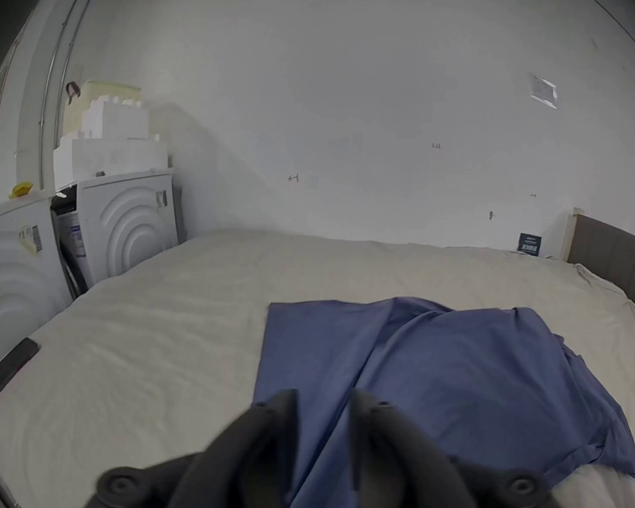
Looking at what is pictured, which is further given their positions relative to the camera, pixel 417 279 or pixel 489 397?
pixel 417 279

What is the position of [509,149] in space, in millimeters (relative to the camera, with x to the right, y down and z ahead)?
(945, -558, 919)

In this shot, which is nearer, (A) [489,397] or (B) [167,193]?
(A) [489,397]

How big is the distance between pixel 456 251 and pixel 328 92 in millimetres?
906

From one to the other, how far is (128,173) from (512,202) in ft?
5.859

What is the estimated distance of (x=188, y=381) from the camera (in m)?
0.286

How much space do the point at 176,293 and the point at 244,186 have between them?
76.2 cm

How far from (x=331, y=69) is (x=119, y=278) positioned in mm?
1176

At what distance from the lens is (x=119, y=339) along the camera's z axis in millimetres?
343

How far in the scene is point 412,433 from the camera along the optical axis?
0.202 ft

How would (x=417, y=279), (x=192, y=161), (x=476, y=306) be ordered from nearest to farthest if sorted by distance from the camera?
(x=476, y=306)
(x=417, y=279)
(x=192, y=161)

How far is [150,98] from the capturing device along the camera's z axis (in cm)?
104.5

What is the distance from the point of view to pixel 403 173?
104.5 centimetres

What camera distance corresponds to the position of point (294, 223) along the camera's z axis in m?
1.180

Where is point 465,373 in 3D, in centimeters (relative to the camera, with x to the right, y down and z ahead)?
(22.8, 17.6, 30.0)

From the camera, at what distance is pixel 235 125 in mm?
1068

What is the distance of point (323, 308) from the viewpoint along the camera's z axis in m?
0.481

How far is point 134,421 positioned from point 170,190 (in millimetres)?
1104

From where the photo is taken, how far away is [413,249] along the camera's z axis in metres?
0.951

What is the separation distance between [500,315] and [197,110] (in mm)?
1485

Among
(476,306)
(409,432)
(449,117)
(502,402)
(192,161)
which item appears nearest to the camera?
(409,432)

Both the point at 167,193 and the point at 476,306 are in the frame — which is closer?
the point at 476,306

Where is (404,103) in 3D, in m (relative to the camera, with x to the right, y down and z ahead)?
(0.386, -0.694, 0.946)
